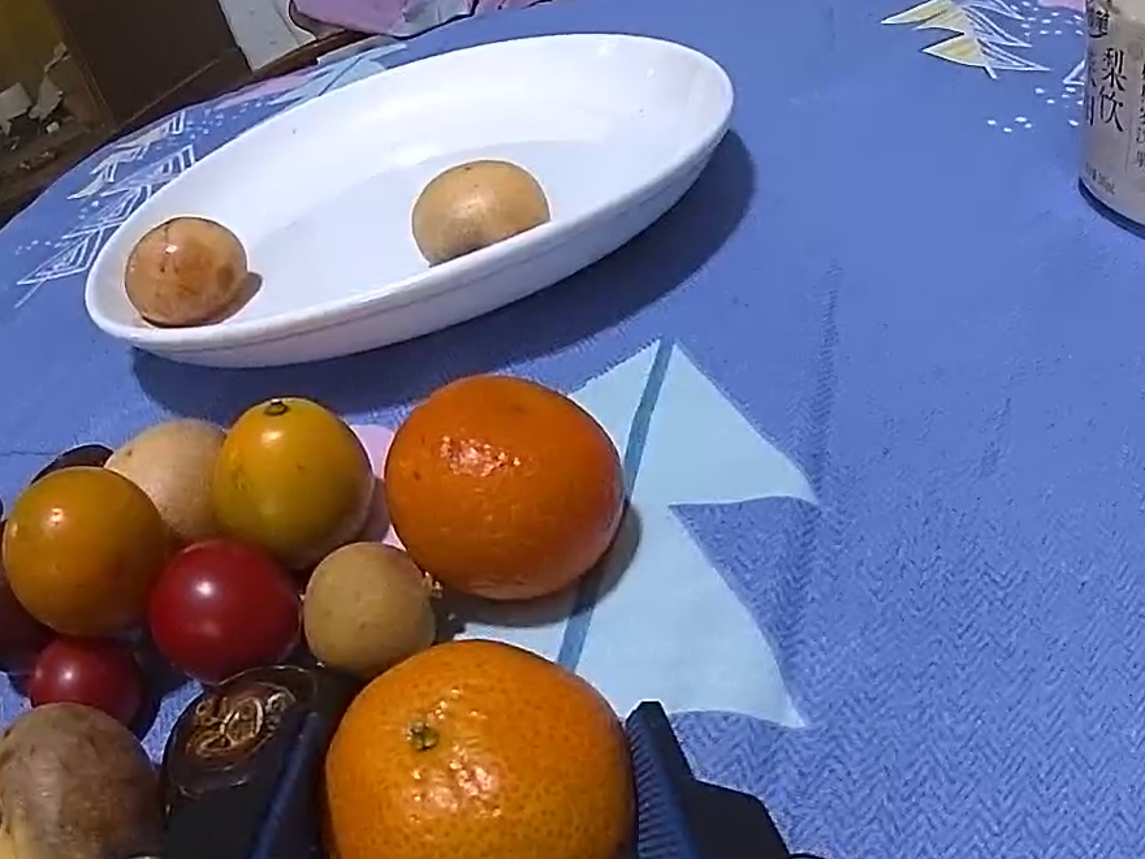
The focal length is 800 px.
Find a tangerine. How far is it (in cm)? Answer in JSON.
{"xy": [479, 790], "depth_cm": 9.7}
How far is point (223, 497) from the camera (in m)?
0.172
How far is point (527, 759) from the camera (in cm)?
10.0
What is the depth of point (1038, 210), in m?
0.207
